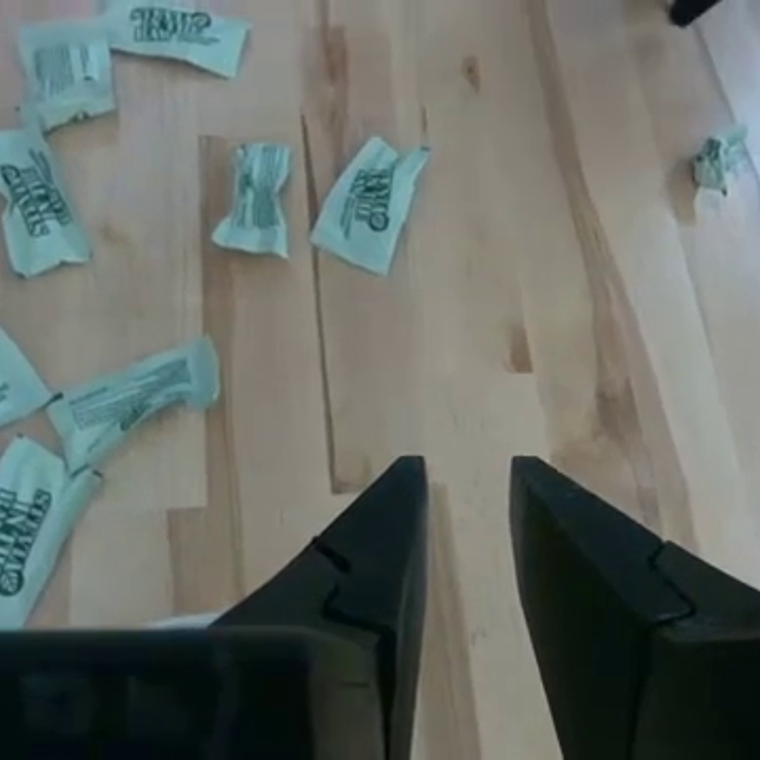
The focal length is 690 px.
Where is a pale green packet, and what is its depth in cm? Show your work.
Position in the image: (368, 203)
Opposite edges: (333, 186), (409, 214)
Size in the image = √((409 − 333)² + (214 − 186)²) = 81 px
Real size ≈ 3.4 cm
Depth = focal length × real size ÷ size in the image = 690 × 3.4 ÷ 81 = 29.0 cm
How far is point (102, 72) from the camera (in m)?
0.280
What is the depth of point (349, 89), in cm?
31.1
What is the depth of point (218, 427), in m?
0.248
